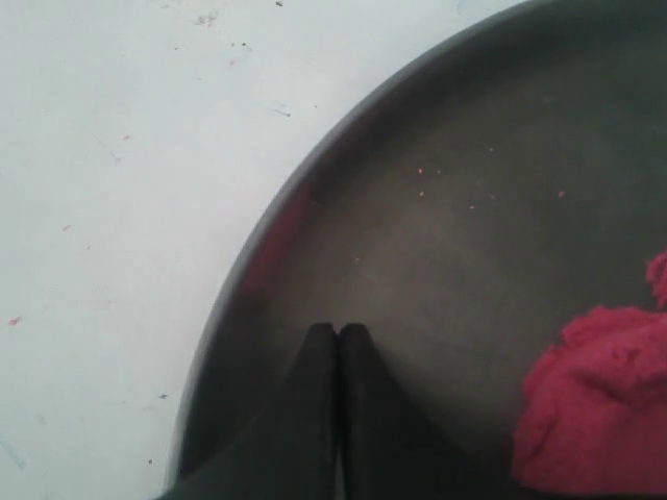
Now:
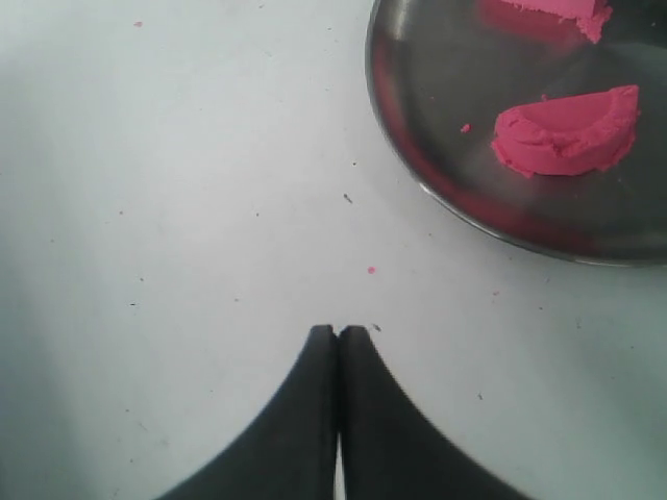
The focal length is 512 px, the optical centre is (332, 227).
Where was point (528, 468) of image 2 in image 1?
out of view
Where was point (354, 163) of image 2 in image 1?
out of view
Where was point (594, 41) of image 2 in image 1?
out of view
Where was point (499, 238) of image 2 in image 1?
out of view
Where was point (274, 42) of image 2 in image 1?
[43, 413]
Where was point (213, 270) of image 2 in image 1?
out of view
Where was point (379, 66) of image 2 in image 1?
out of view
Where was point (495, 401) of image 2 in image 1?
out of view
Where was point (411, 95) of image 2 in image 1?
out of view
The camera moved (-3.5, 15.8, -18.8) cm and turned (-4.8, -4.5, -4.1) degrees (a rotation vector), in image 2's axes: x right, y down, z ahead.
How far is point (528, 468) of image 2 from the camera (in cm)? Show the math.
Same point in image 1: out of view, so can't triangulate
Depth by eye ≈ 23.3 cm
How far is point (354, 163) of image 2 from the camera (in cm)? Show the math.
Same point in image 1: out of view, so can't triangulate
Depth by eye ≈ 30.2 cm
